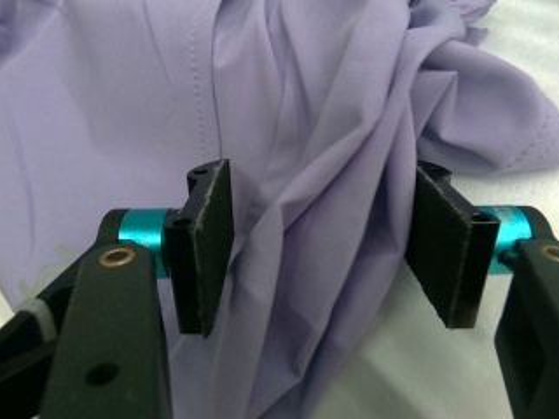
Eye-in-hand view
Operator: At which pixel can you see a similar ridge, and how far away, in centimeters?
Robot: [325, 175], 7.9 cm
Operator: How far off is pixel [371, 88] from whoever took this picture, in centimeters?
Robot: Approximately 7.7 cm.
